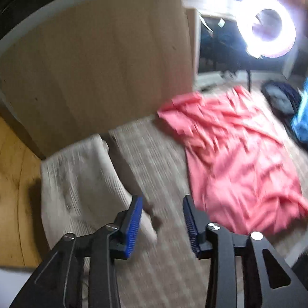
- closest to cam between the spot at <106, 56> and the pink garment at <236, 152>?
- The spot at <106, 56> is the nearer one.
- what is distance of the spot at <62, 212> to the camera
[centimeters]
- Depth: 23.6 centimeters.
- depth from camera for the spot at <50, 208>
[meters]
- I'd estimate 0.237 meters.
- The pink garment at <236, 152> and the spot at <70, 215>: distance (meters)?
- roughly 0.416 meters
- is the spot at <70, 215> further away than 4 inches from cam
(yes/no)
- Yes
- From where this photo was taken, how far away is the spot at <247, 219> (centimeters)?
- 24.0 centimeters, roughly.
